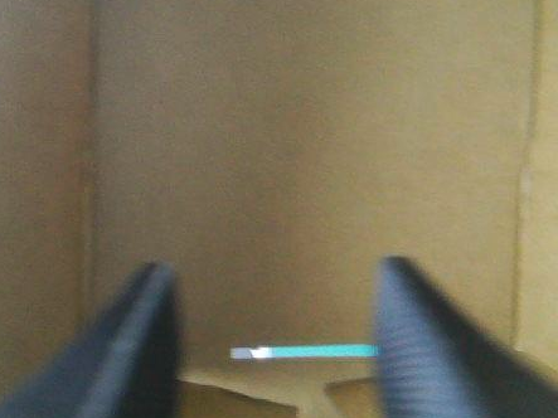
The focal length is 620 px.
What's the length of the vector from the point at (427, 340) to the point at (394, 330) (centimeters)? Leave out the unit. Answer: 1.4
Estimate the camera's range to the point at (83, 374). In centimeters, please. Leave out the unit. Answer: 8.0
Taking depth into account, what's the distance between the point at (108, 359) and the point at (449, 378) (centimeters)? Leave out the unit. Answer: 4.3
